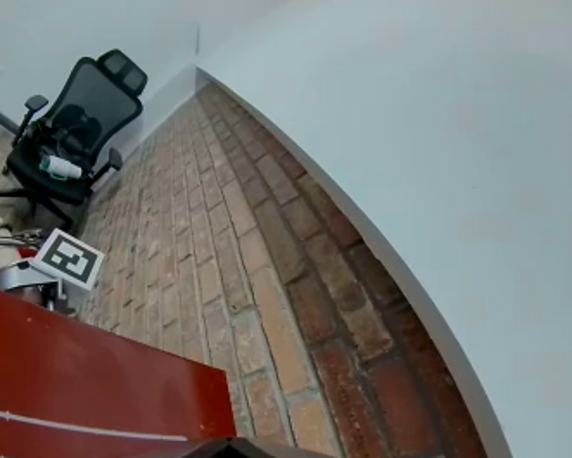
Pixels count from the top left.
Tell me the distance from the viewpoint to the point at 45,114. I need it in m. Approximately 1.275 metres
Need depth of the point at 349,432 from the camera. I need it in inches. Approximately 9.9 inches
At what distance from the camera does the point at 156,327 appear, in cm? Approximately 52.1 centimetres
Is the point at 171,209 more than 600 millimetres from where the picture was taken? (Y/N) Y
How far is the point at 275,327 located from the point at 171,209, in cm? Approximately 63.1 centimetres
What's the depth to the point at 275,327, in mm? Approximately 393 millimetres
